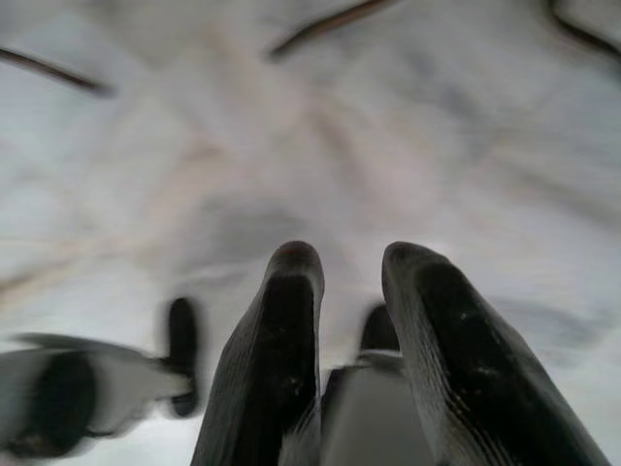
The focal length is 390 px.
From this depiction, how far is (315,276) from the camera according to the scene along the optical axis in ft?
0.268

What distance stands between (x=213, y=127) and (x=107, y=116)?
0.228 meters

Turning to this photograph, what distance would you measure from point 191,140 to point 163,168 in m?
0.076

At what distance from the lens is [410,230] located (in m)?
0.635

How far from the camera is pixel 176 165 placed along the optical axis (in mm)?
749

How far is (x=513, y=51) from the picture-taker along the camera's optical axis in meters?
0.716

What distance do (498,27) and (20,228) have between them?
99.6 centimetres

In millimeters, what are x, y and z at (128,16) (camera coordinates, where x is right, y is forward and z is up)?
(-378, 813, 443)

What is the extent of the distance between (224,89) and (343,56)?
235mm

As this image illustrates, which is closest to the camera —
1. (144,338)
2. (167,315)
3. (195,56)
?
(167,315)

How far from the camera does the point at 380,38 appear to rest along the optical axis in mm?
727

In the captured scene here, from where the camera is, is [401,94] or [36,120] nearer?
[401,94]

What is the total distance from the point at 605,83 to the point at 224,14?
723 millimetres

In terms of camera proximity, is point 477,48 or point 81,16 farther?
point 81,16

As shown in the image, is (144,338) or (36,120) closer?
(144,338)

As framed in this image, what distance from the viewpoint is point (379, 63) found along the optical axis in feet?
2.358

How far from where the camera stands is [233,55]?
76.7 cm

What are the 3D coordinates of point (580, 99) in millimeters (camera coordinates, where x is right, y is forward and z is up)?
(481, 694, 230)

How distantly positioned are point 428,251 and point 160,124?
2.558 ft

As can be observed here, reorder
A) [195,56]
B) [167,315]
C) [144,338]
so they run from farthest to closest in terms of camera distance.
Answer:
[195,56]
[144,338]
[167,315]

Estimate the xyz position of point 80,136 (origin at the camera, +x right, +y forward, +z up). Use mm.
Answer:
(-463, 786, 186)

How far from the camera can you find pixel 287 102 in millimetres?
731

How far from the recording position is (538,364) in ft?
0.207
